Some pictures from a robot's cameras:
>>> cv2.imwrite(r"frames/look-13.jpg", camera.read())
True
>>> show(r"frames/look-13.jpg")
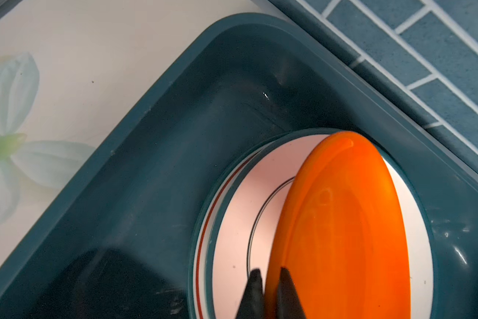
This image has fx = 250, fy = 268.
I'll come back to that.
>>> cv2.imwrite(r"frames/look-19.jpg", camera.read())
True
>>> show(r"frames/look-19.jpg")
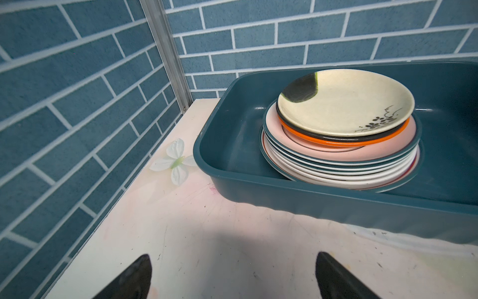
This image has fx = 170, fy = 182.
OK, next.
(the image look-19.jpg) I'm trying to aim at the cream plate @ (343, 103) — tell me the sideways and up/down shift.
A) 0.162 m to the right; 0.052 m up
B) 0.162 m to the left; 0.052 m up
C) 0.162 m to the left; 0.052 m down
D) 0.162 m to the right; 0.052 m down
A)
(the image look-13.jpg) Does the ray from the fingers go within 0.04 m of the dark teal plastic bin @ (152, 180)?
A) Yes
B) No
B)
